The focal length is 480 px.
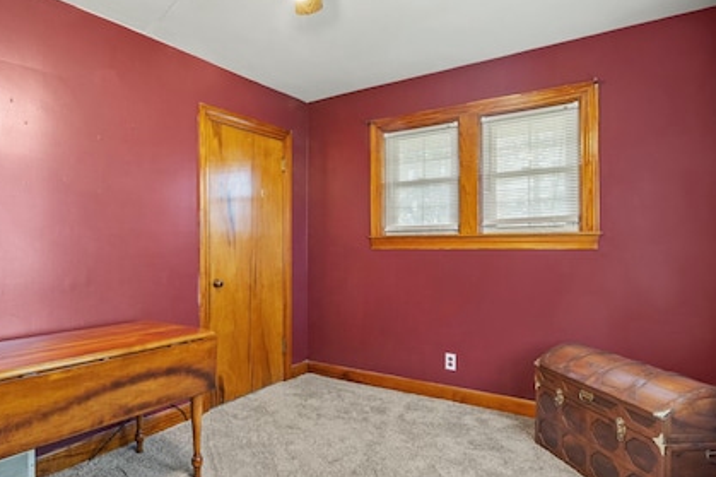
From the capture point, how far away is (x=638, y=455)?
2061mm

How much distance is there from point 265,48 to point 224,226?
118cm

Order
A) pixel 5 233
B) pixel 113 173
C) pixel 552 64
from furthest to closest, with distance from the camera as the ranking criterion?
1. pixel 552 64
2. pixel 113 173
3. pixel 5 233

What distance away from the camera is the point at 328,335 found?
155 inches

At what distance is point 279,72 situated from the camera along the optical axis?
3354 millimetres

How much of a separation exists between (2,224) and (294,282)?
7.31 ft

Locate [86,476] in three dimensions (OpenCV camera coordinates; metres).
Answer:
(-1.29, 1.13, 2.10)

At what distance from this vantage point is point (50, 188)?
2.18 meters

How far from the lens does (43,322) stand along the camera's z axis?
6.96ft

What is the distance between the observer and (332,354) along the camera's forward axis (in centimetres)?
390

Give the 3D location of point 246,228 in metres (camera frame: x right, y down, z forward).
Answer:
(-0.82, -0.07, 3.40)

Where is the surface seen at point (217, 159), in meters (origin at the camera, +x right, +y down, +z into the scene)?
(-0.96, -0.53, 3.15)

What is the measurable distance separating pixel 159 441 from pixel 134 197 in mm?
1373

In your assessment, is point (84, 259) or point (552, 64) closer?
point (84, 259)

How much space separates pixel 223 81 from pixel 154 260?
4.40 feet

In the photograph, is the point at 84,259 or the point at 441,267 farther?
the point at 441,267

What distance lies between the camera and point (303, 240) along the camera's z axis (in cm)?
399

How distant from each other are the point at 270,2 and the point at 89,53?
0.99 m

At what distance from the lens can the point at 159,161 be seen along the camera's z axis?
8.98 ft

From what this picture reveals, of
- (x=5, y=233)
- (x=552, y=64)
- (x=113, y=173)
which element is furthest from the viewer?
(x=552, y=64)

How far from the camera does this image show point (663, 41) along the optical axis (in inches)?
111

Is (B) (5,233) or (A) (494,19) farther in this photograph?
(A) (494,19)

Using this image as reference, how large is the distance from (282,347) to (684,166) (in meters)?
2.80
